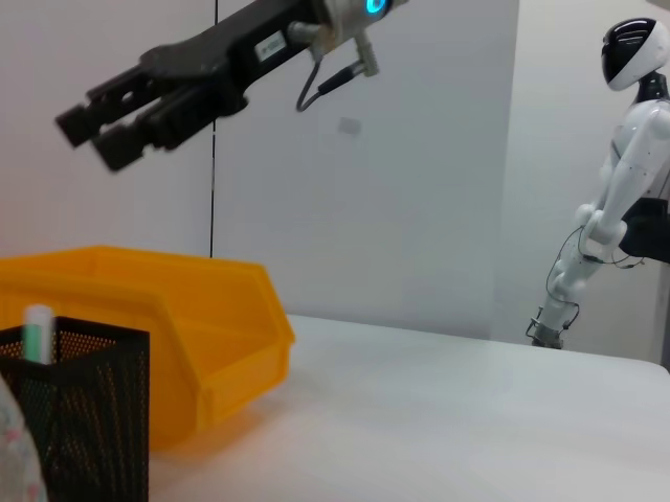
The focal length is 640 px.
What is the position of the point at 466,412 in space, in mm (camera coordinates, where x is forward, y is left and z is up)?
(558, -120, -139)

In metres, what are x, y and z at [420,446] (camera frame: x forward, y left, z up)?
(0.485, -0.070, -0.146)

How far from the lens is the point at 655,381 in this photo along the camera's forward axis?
26.35 inches

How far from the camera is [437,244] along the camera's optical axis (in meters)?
0.830

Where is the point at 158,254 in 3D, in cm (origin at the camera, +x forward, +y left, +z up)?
(57.7, 15.3, -0.1)

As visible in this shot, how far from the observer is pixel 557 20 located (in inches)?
91.44

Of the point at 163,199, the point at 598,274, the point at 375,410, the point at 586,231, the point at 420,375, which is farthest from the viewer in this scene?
the point at 598,274

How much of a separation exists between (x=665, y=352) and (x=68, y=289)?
1.976 m

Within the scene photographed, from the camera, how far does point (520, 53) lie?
237.0cm

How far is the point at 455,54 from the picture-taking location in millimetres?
790

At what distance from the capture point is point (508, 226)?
2.466 m

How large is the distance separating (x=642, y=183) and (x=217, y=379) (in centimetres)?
168.2

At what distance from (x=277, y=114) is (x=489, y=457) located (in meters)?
0.544

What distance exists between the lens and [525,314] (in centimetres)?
249.4

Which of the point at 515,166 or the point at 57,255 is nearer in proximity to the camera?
the point at 57,255

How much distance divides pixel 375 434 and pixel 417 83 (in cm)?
47.5

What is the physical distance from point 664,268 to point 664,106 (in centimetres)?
71.3

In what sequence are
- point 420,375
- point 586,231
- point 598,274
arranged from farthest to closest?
point 598,274, point 586,231, point 420,375

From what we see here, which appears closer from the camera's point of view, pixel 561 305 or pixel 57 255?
pixel 57 255

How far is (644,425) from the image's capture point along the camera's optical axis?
1.801 feet

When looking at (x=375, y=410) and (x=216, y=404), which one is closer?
(x=216, y=404)

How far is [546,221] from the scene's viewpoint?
7.954ft

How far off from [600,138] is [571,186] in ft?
0.644
